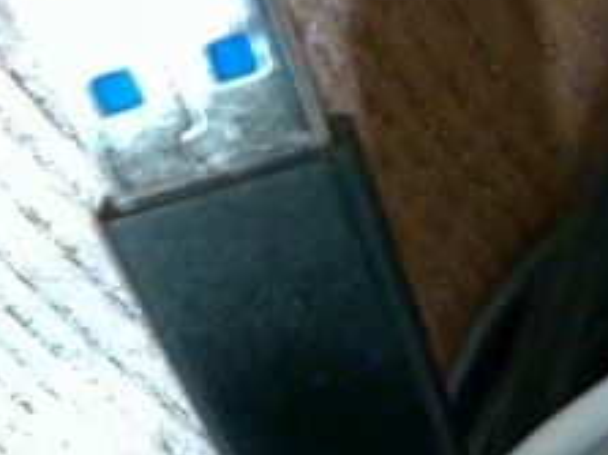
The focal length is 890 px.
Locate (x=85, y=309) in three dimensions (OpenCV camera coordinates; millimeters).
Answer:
(-20, 8, 88)

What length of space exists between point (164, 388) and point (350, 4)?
0.041m

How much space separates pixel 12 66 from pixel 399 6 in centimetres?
3.3

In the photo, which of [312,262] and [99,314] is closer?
[312,262]

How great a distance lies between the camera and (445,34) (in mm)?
77

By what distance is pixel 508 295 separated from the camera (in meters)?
0.081

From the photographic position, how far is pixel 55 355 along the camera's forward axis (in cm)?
9.0

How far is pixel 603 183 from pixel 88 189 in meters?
0.047

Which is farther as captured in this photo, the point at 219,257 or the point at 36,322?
the point at 36,322

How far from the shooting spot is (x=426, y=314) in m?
0.084

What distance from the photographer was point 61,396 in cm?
9.1

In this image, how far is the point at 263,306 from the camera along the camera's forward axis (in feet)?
0.206

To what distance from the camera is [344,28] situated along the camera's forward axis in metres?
0.078

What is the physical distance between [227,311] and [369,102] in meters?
0.026

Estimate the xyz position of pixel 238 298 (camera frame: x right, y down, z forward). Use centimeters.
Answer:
(-0.4, 0.5, 6.3)

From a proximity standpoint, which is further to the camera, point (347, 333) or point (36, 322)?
point (36, 322)

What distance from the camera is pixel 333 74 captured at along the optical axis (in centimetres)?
7.9

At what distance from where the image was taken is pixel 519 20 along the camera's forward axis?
2.99 inches

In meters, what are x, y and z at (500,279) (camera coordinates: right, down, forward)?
(0.019, 0.005, 0.083)
